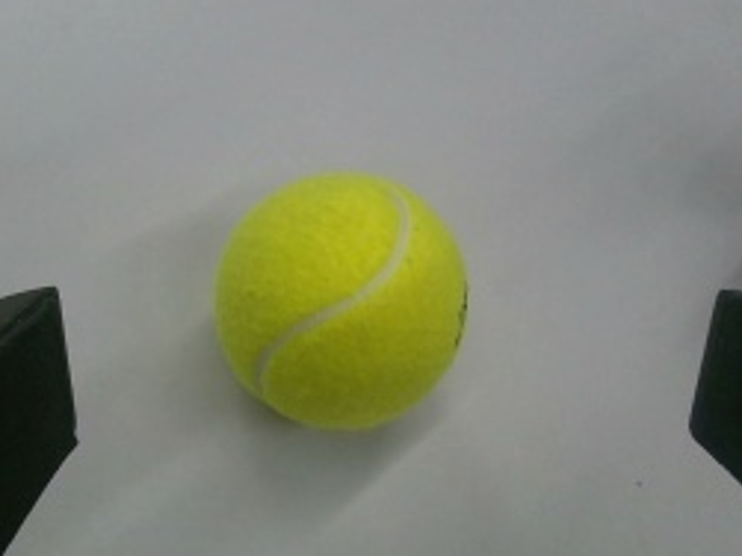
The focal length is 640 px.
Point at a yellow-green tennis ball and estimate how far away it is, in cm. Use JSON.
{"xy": [341, 273], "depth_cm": 14.1}
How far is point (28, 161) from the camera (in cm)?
20.6
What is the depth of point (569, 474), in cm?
20.5
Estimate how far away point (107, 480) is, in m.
0.17
